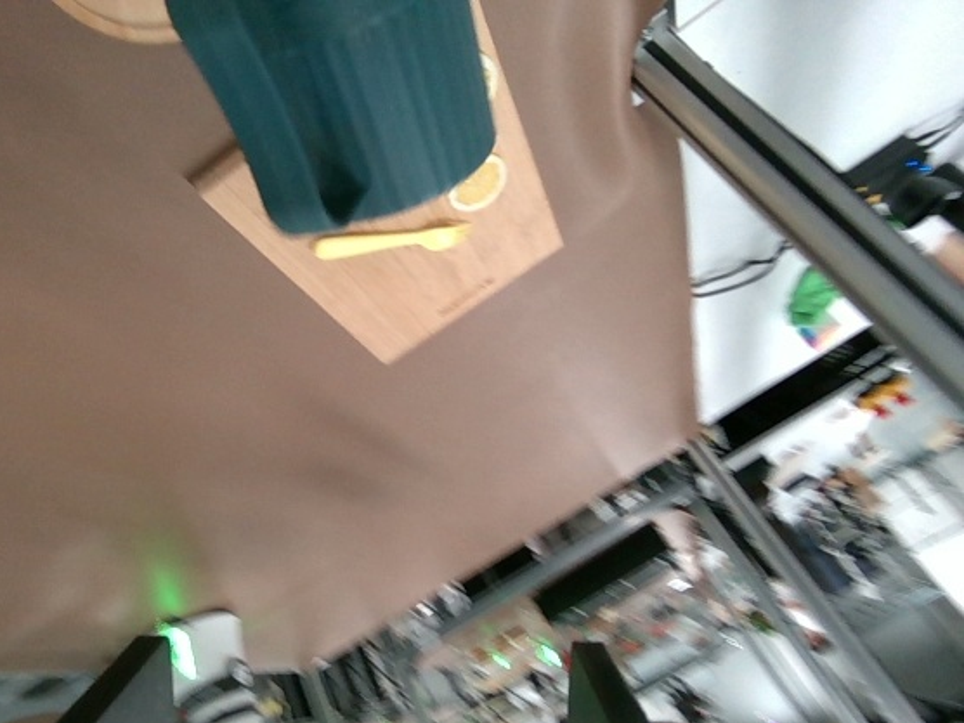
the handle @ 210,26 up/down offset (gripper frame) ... 16 centimeters up
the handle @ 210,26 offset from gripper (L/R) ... 4 centimeters to the left
